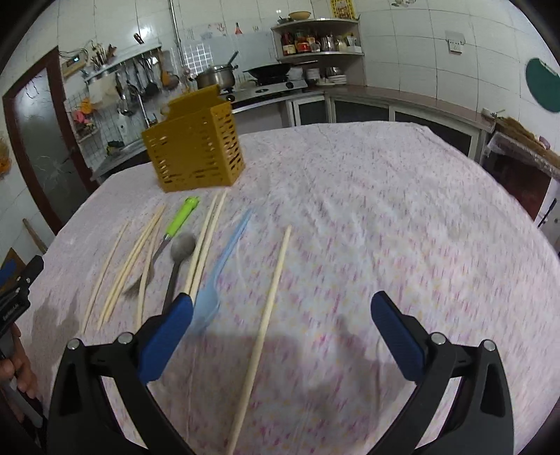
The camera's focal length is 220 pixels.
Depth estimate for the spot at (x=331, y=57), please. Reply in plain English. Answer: That's 1.472 meters.
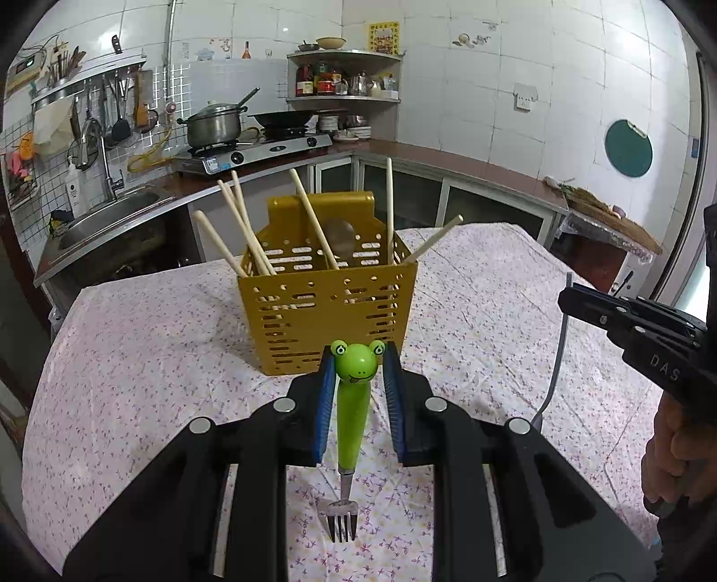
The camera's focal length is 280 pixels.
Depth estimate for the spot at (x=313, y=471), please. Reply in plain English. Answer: That's 0.202 meters.
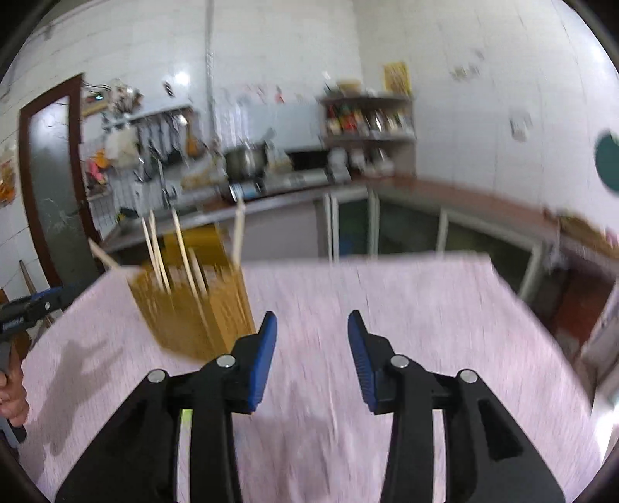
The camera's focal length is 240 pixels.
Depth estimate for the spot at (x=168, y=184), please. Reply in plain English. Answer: That's 1.273 meters.
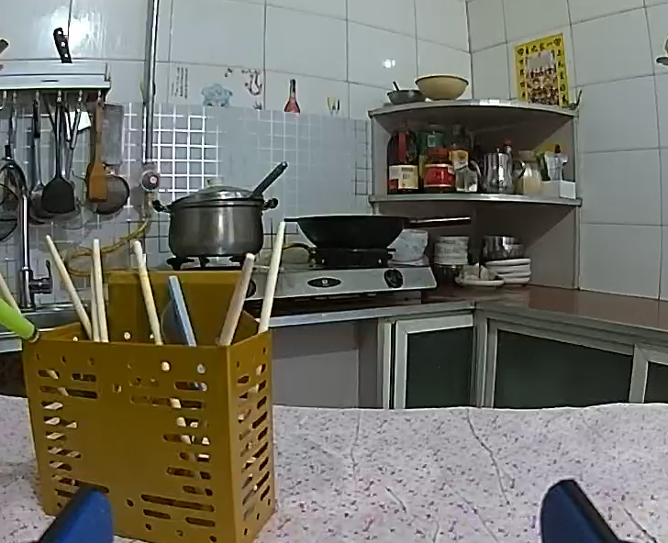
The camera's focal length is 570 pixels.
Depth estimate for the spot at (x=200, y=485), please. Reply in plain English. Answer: That's 0.307 meters.
